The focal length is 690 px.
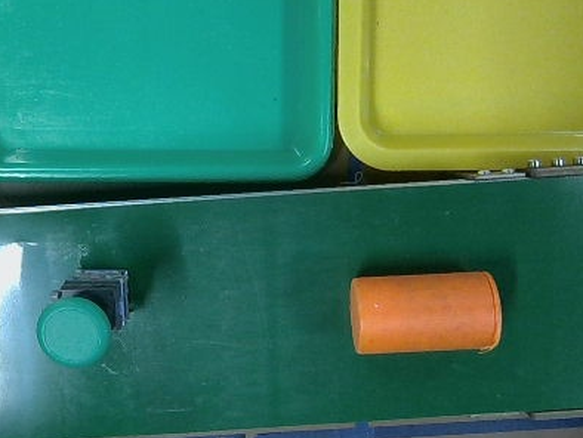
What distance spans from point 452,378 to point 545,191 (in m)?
0.129

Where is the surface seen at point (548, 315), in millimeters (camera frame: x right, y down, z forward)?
(160, 61, 435)

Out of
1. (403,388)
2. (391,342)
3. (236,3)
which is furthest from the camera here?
(236,3)

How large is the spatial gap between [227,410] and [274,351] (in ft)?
0.161

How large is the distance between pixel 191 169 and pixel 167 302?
9.2cm

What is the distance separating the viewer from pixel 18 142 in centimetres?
46.7

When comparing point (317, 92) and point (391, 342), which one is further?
point (317, 92)

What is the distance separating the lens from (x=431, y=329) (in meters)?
0.403

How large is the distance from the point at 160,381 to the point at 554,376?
248 millimetres

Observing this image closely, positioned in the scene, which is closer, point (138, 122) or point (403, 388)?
point (403, 388)

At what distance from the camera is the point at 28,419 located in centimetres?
42.6

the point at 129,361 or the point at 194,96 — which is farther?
the point at 194,96

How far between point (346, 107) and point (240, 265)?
0.125 m

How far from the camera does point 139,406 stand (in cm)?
42.9

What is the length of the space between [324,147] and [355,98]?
3.7 centimetres

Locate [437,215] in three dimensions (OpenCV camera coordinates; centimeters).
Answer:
(8.9, -0.2, 42.5)

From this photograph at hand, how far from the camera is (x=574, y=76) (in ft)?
1.588

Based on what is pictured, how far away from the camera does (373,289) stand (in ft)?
1.339

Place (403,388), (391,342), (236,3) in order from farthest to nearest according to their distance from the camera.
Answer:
1. (236,3)
2. (403,388)
3. (391,342)

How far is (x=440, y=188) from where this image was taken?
42.3cm

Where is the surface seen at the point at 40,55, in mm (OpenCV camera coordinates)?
(-169, -110, 461)

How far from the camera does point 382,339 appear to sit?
1.325 feet

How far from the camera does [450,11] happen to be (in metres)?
0.474
